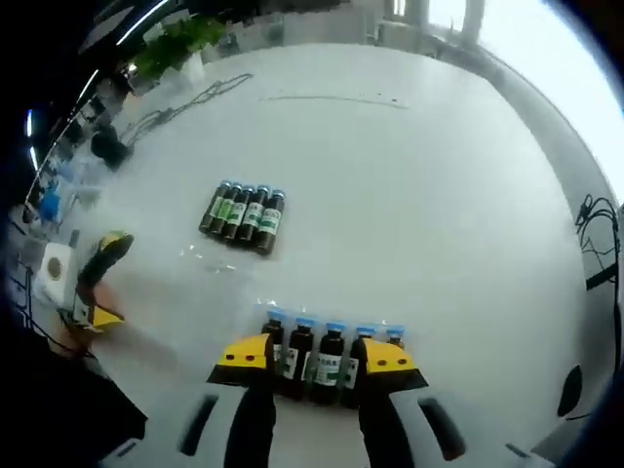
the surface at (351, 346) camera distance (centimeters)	15.4
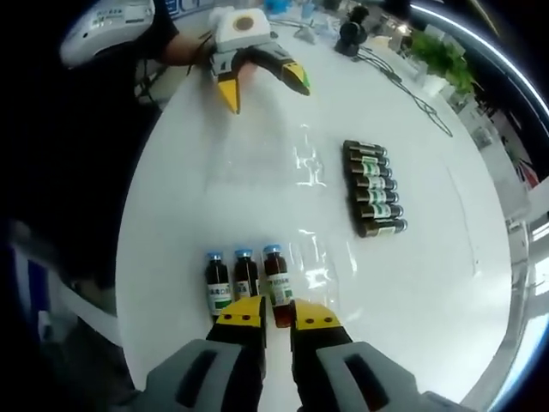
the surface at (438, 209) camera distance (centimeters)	22.5
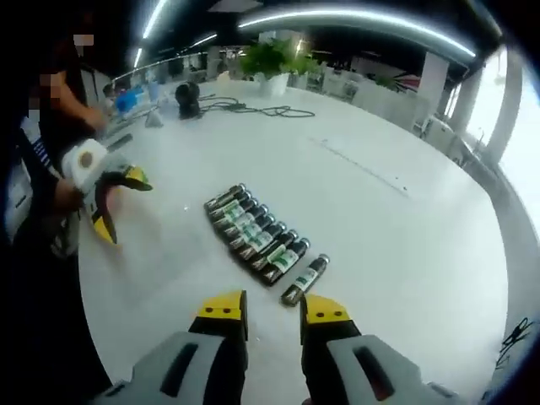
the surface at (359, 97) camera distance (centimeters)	92.4
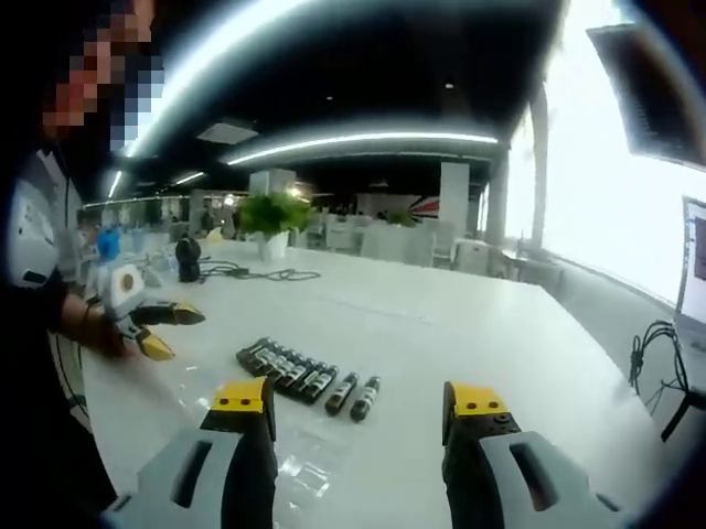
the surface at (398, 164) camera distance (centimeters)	496.4
